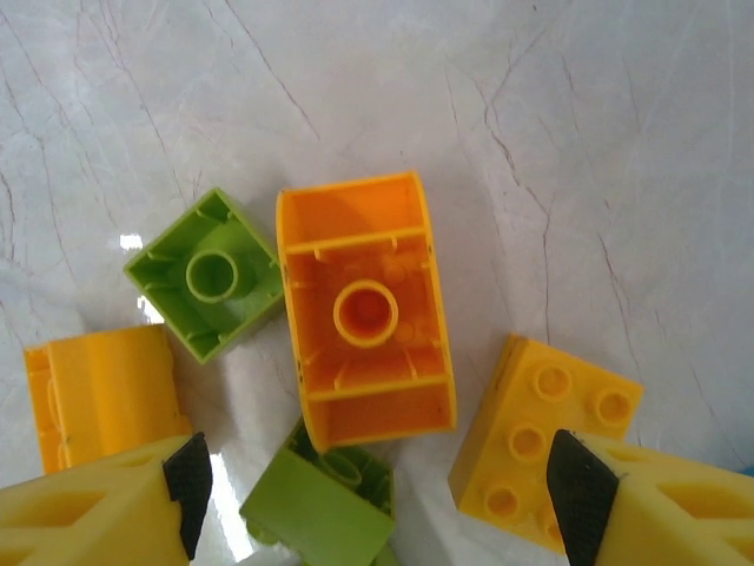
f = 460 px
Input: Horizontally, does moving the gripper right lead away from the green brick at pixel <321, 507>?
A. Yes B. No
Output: A
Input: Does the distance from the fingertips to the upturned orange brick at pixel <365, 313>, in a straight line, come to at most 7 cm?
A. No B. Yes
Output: B
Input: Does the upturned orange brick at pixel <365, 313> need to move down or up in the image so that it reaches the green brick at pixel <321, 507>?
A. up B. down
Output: B
